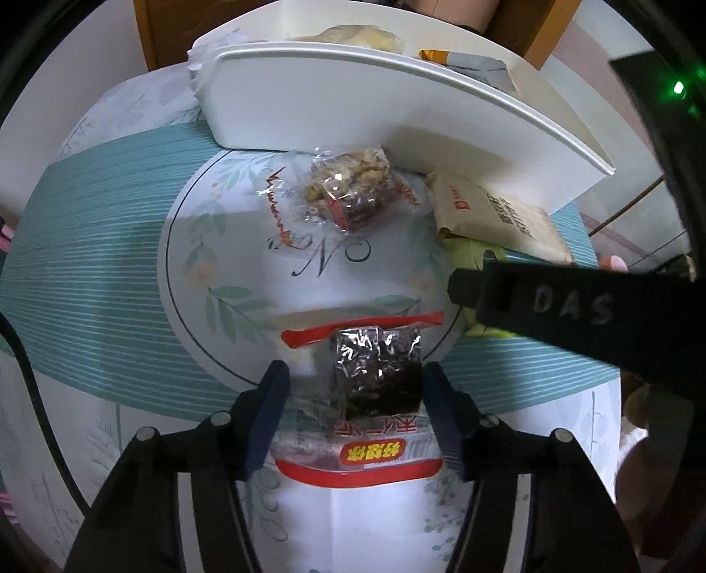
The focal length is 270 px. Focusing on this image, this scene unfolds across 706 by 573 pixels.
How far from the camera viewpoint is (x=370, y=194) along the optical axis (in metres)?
0.15

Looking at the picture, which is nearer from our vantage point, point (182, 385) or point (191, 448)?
point (191, 448)

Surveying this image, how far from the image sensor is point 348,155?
13.9 centimetres

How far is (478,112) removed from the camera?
0.12 m

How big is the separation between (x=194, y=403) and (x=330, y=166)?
0.14m

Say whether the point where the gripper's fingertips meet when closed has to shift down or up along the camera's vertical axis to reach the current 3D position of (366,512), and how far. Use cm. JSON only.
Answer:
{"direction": "down", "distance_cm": 7.3}

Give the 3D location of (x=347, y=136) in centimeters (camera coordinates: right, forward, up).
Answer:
(-0.2, 15.6, 10.7)

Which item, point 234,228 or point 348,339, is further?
point 234,228

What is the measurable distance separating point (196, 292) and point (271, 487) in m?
0.11

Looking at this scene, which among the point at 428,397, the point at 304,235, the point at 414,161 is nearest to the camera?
the point at 428,397

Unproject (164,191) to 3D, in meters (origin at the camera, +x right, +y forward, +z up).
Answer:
(-0.131, 0.146, 0.076)

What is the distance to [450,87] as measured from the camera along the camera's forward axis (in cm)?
10.6

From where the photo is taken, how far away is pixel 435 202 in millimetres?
151

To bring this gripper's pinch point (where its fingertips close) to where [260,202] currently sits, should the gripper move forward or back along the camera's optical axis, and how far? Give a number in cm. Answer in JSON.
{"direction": "forward", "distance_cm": 2.1}

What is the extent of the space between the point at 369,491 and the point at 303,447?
0.137 ft

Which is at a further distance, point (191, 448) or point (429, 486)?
point (429, 486)

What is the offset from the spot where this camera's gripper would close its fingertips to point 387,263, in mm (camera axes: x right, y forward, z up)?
(20, 20, 55)

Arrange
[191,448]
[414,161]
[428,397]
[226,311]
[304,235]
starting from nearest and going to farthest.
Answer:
[191,448] → [428,397] → [226,311] → [304,235] → [414,161]

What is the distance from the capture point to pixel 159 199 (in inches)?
5.65

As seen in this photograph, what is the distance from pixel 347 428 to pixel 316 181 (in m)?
0.12

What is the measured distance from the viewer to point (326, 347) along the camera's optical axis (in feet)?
0.42

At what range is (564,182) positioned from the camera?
0.493 feet

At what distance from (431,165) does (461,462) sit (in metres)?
0.18

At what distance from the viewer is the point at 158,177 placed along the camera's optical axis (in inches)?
5.89

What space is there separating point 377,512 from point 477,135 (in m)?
0.22

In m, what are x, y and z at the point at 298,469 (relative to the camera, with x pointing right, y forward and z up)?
(-0.024, 0.105, -0.078)

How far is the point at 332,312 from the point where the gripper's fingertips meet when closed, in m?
0.03
